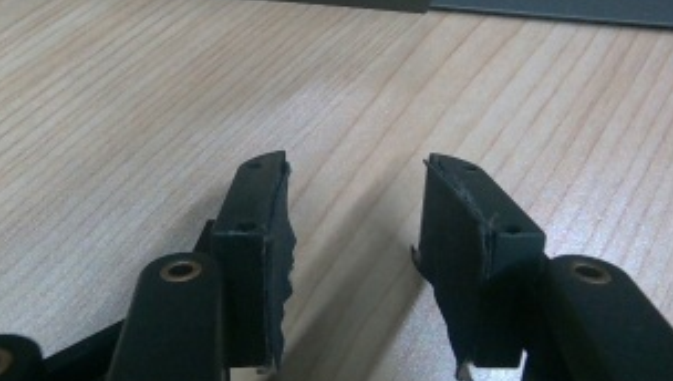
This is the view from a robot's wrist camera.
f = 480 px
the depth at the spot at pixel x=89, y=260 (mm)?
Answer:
Roughly 103 millimeters
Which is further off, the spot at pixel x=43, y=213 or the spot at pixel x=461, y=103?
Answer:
The spot at pixel x=461, y=103
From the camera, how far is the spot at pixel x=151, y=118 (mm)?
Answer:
Roughly 118 millimeters
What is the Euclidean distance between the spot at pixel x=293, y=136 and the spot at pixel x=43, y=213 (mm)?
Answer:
Roughly 61 millimeters
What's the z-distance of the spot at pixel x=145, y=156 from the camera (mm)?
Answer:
Roughly 114 millimeters
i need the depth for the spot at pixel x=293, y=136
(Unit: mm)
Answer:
Roughly 121 millimeters
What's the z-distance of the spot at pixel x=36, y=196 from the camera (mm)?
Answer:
Roughly 106 millimeters
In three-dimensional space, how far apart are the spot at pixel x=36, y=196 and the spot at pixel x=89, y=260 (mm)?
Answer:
Roughly 20 millimeters
